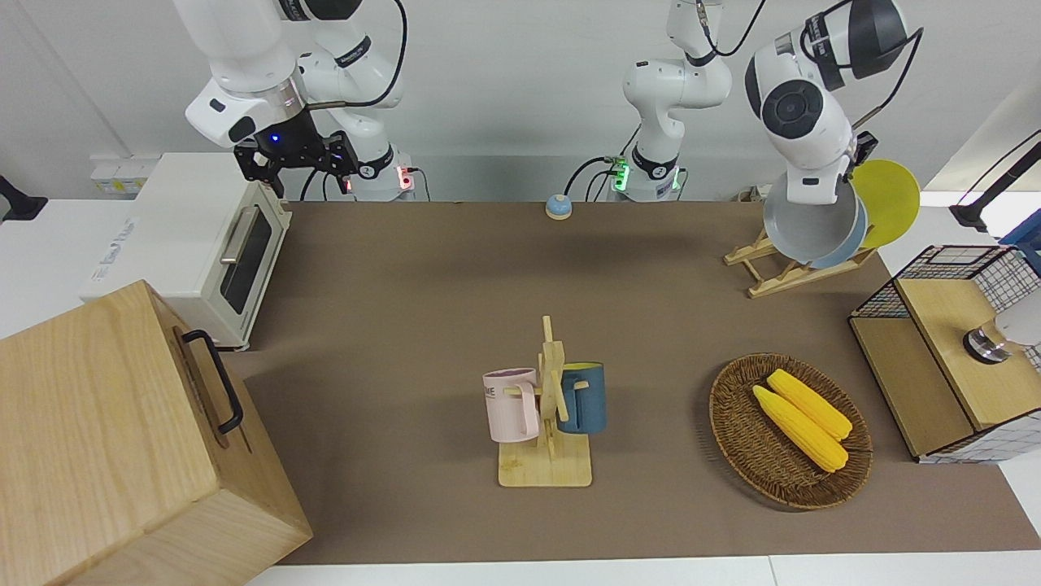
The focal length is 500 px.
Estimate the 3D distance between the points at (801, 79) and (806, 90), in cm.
1.7
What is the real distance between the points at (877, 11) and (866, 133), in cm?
25.0
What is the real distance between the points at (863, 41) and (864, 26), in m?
0.017
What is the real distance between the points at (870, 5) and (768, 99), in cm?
14.6
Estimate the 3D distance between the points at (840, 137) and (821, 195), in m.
0.088
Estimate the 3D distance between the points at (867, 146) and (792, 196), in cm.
17.1
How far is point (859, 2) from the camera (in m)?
0.609
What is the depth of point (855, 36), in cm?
61.0
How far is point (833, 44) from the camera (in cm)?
62.5
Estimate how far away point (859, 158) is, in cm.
82.4
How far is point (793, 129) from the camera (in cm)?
62.6
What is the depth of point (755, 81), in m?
0.691
